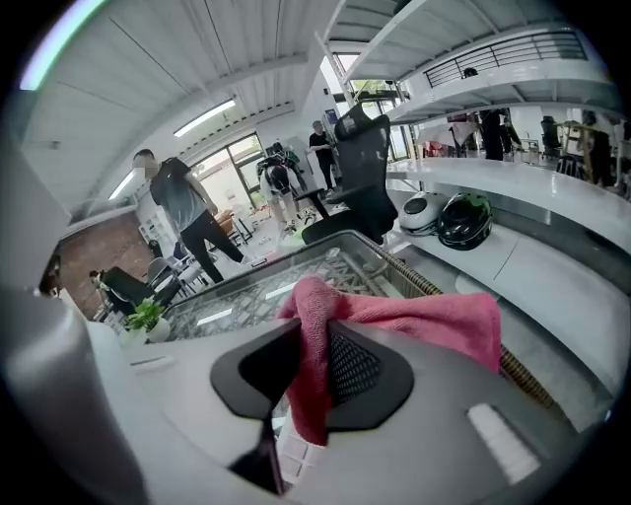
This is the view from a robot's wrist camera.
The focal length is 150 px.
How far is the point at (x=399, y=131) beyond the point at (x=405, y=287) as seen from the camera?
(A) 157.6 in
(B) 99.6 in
A
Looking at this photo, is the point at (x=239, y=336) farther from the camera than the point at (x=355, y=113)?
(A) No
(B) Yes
A
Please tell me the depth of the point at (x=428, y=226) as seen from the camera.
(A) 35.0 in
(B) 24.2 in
A
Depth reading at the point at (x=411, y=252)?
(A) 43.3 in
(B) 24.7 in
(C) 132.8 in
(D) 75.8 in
A
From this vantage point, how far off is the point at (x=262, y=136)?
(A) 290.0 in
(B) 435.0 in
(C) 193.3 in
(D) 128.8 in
D
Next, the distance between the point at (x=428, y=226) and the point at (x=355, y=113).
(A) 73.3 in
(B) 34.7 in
B
